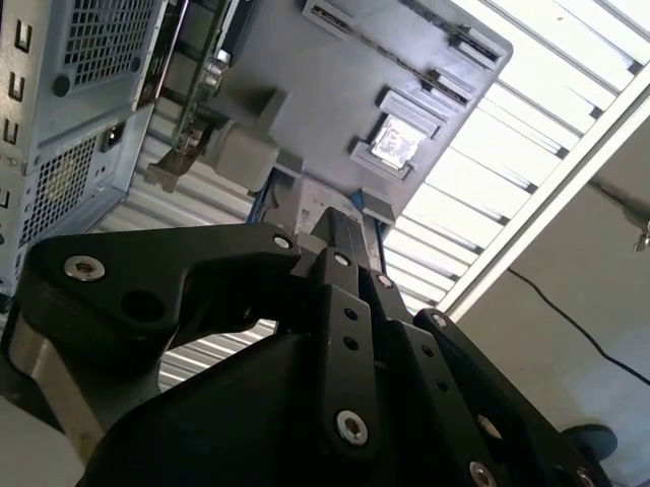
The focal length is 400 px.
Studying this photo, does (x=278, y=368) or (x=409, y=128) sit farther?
(x=409, y=128)

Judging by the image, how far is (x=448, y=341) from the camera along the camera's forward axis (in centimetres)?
10.6

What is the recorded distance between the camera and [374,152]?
1.119ft

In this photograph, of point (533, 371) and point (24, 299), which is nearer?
point (24, 299)

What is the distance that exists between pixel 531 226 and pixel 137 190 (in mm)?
385

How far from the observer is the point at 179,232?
0.091 m

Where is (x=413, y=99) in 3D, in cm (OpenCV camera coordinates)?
(7.2, -11.6, 32.4)

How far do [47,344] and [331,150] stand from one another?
0.996 ft

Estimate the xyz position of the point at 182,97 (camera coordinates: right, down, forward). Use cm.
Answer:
(-12.0, -12.2, 33.6)

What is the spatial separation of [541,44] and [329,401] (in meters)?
0.352

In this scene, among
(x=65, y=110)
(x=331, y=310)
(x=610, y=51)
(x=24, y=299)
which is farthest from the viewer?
(x=610, y=51)

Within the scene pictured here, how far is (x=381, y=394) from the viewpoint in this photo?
8.3cm

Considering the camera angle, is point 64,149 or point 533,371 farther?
point 533,371

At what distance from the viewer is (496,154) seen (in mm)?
359

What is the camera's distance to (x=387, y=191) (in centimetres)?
36.9

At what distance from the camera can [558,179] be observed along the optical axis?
37.0cm

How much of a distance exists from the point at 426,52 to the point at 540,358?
164.4 cm

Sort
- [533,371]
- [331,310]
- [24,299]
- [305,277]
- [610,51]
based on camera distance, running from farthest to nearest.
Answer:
[533,371]
[610,51]
[305,277]
[331,310]
[24,299]

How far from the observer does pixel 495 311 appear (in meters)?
1.472

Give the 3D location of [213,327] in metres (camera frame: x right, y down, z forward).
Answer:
(-0.028, 0.021, 0.100)

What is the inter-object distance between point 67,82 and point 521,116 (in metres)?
0.331

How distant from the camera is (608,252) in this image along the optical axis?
129.7 cm

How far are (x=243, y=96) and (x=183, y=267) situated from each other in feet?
0.917
